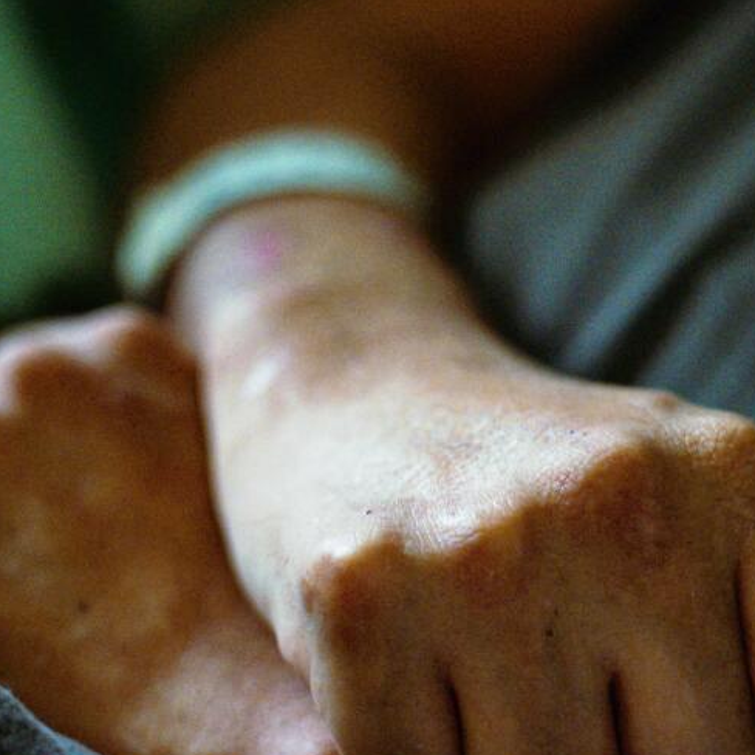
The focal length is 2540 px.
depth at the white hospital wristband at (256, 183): 56.9 centimetres
